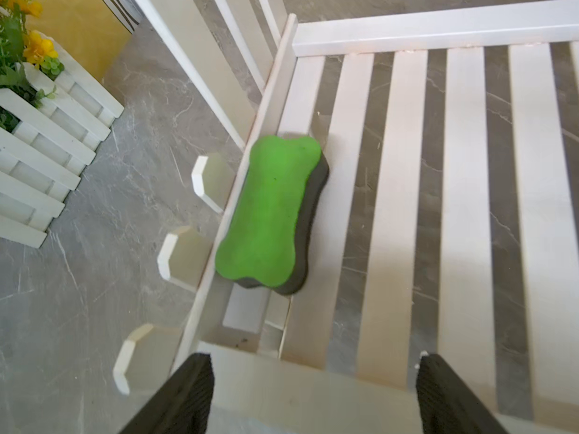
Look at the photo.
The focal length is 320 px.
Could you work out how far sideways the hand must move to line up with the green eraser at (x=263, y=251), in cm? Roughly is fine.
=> left by 2
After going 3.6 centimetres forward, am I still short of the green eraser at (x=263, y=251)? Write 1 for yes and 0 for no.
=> 1
